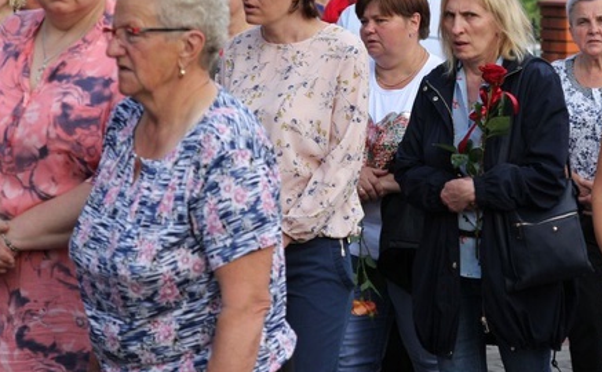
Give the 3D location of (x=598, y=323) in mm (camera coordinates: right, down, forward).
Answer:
(1368, 630, 6720)

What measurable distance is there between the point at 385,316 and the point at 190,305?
290 centimetres

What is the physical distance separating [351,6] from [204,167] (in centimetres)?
435

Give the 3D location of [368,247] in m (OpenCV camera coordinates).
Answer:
(0.28, 0.25, 6.02)

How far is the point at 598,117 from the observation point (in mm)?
6677

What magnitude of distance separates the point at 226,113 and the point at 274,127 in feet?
4.35

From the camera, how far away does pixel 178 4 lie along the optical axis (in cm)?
346

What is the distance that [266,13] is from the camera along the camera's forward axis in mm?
4789

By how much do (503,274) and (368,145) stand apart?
114 cm

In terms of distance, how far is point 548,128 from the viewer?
17.3ft

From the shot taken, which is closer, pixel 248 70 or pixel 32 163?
pixel 32 163

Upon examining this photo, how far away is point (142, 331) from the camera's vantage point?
3.37 m

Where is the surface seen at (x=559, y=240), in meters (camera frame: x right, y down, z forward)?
(0.92, 0.19, 5.19)

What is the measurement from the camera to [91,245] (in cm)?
342

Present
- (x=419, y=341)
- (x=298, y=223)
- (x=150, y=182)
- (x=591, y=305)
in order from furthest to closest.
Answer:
(x=591, y=305) > (x=419, y=341) > (x=298, y=223) > (x=150, y=182)

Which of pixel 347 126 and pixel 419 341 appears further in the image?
pixel 419 341

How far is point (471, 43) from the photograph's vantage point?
5.38 metres

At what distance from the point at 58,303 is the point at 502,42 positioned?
7.48ft

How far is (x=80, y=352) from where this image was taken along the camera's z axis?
383 cm

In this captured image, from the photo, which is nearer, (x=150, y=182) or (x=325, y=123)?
(x=150, y=182)

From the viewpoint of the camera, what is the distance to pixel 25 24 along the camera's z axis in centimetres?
406

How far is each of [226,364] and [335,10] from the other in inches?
189

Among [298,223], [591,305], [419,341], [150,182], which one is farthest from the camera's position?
[591,305]
